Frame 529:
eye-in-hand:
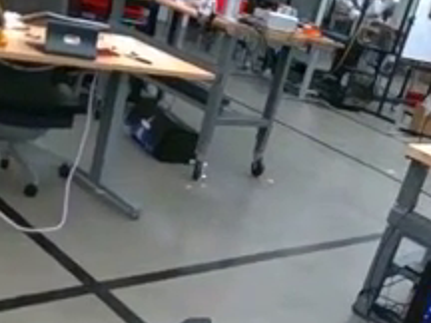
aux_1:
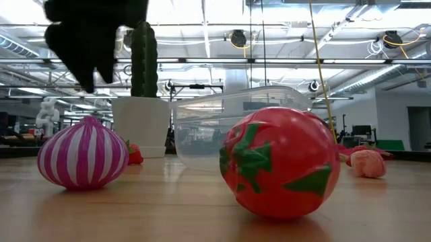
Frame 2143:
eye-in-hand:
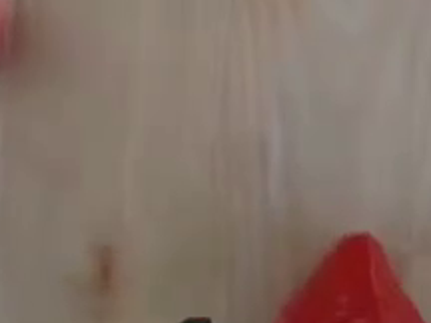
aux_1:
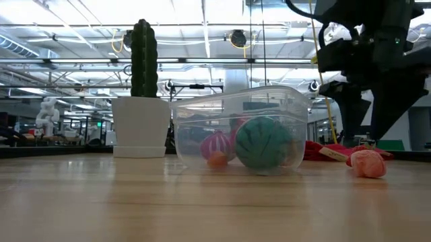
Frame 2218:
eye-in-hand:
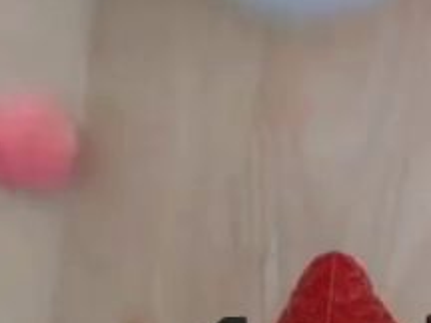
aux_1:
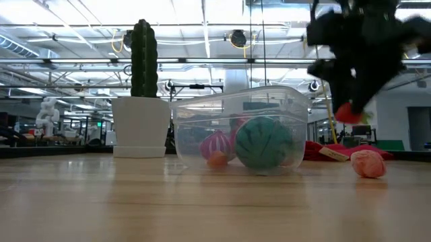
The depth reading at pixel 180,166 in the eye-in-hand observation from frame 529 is 4.32 m.
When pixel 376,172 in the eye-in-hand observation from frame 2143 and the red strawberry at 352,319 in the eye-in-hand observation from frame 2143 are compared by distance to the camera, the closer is the red strawberry at 352,319 in the eye-in-hand observation from frame 2143.
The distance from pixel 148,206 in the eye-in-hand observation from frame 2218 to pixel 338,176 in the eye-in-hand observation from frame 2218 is 0.05 m.
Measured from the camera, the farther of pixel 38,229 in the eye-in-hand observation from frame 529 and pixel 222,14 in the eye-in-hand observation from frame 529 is pixel 222,14 in the eye-in-hand observation from frame 529.
